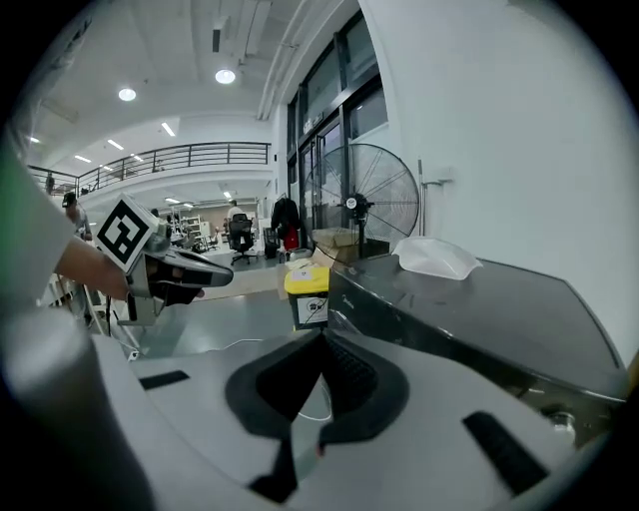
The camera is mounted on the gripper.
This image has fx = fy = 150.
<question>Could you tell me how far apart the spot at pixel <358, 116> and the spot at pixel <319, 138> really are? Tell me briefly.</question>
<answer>Close to 0.94 meters.</answer>
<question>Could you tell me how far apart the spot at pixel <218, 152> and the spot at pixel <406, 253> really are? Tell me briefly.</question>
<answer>Close to 6.01 meters.</answer>
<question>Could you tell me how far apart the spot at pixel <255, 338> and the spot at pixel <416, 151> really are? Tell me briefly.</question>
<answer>Close to 1.86 meters.</answer>
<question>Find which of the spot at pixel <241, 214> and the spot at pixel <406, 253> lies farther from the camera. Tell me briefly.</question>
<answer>It would be the spot at pixel <241, 214>.</answer>
